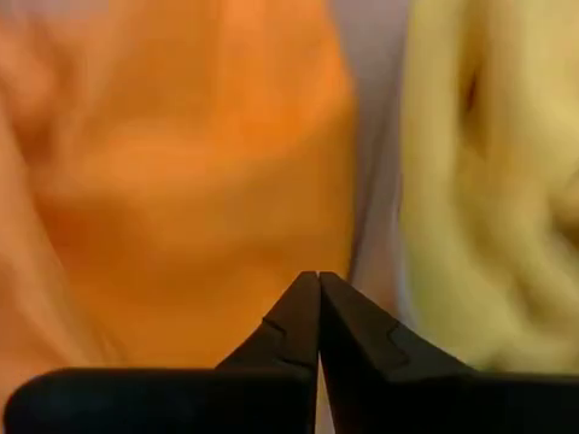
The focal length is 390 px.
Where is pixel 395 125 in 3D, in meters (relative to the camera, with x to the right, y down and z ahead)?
(0.051, -0.044, 0.192)

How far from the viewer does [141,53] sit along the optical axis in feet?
0.56

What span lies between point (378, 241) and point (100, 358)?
11.9 centimetres

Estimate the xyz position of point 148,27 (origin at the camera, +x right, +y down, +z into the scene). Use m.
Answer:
(-0.063, -0.085, 0.173)

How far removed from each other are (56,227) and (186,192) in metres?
0.05

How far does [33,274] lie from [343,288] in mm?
99

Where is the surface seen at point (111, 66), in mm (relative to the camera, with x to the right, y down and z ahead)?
(-76, -64, 165)

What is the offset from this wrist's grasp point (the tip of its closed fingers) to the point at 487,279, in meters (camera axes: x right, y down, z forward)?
(0.048, -0.002, 0.003)

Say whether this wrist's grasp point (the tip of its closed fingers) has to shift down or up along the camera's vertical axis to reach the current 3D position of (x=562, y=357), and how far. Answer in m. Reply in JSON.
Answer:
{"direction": "down", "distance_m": 0.021}

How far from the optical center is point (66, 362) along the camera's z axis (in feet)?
0.41

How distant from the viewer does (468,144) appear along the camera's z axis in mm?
122

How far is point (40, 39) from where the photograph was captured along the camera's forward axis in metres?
0.17

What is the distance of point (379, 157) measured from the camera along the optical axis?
7.33 inches

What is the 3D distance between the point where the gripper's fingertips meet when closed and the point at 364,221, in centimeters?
7.6

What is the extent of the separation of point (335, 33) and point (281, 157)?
8.7 cm

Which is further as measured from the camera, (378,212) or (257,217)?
(378,212)

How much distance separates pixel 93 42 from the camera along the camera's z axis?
0.551 feet

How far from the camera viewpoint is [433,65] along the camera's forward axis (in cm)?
11.7

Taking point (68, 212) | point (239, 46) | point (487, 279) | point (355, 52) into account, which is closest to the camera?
point (487, 279)

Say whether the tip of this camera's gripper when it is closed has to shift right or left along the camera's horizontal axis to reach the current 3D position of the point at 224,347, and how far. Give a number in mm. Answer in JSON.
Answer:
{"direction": "left", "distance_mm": 32}

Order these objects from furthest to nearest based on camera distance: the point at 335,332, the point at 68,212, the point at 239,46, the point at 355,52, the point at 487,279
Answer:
the point at 355,52
the point at 239,46
the point at 68,212
the point at 487,279
the point at 335,332

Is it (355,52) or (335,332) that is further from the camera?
(355,52)

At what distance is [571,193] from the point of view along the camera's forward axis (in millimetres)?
117

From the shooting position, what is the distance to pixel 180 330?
140 mm

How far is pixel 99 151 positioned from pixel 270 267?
80 mm

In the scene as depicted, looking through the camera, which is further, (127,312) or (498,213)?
(127,312)

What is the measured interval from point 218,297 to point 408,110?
0.09 m
